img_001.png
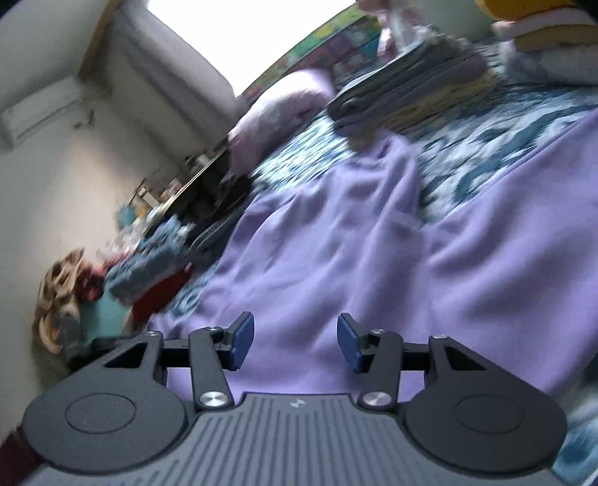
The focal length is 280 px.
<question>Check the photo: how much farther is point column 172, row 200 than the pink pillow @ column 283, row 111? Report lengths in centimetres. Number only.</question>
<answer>25.3</answer>
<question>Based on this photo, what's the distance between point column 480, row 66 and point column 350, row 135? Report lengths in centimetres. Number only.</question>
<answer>24.4</answer>
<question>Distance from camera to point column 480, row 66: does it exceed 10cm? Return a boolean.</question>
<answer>True</answer>
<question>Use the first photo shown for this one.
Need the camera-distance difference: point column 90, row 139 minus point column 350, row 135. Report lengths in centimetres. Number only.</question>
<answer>124.8</answer>
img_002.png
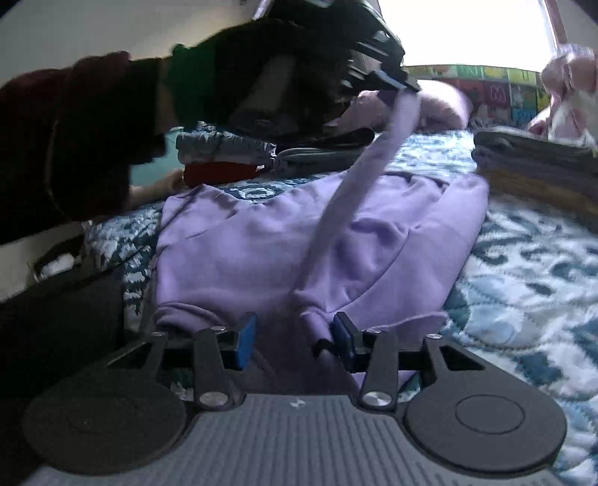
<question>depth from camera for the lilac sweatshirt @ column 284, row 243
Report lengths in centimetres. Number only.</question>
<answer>27.4</answer>
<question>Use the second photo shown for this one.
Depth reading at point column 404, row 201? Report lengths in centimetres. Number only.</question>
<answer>31.9</answer>
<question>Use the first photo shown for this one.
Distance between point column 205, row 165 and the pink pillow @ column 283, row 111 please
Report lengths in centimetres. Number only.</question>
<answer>87.3</answer>
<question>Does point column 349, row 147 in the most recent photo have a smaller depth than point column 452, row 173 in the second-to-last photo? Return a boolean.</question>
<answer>False</answer>
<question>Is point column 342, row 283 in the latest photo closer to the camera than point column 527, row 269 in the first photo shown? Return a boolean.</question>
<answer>False</answer>
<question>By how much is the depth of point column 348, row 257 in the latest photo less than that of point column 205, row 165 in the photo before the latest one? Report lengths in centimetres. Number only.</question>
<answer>162.5</answer>
